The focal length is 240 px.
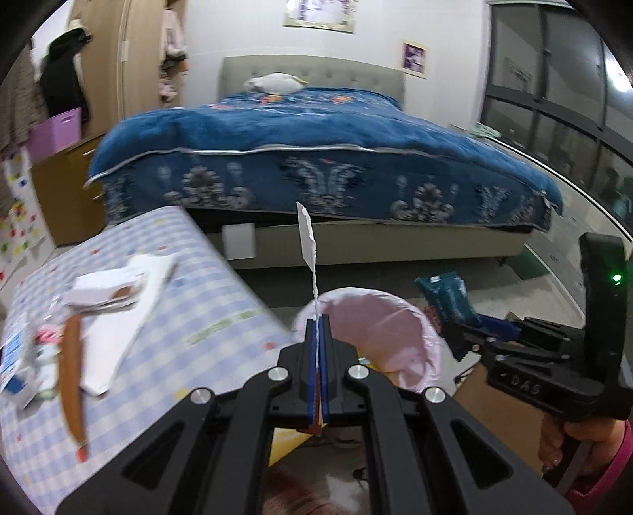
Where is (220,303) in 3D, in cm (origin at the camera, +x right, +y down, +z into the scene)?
(-10.6, 4.0, 25.6)

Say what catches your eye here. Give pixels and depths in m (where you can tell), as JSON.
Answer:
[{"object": "table", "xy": [190, 254], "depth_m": 0.320}, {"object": "brown strip", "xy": [72, 380]}]

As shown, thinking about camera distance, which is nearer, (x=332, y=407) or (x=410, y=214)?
(x=332, y=407)

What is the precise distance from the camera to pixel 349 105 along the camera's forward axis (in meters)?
1.622

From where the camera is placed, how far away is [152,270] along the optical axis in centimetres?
27.6

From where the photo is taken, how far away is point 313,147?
0.495m

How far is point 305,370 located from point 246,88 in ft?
7.646

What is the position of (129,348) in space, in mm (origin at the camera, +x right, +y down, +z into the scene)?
(-194, 84, 188)

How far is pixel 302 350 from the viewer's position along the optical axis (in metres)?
0.095

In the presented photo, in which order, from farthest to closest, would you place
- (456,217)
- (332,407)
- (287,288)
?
(287,288), (456,217), (332,407)

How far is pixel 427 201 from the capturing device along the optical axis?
0.636 meters

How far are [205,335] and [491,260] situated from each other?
1.462 m

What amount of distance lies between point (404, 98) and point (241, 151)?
2.591 meters

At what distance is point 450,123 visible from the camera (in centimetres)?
197.0

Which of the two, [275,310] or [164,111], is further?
[275,310]

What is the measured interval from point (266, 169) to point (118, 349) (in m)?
0.462

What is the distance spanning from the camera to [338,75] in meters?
1.855

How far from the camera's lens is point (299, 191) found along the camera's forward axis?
0.568 meters
